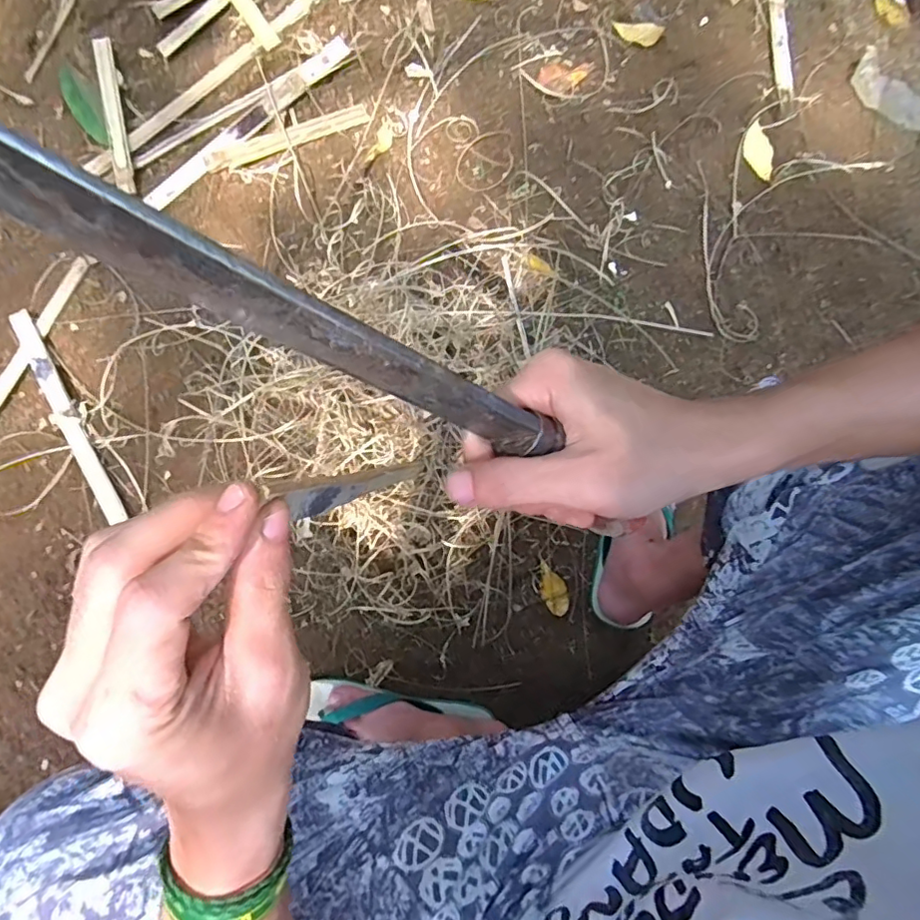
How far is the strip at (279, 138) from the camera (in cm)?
83.5
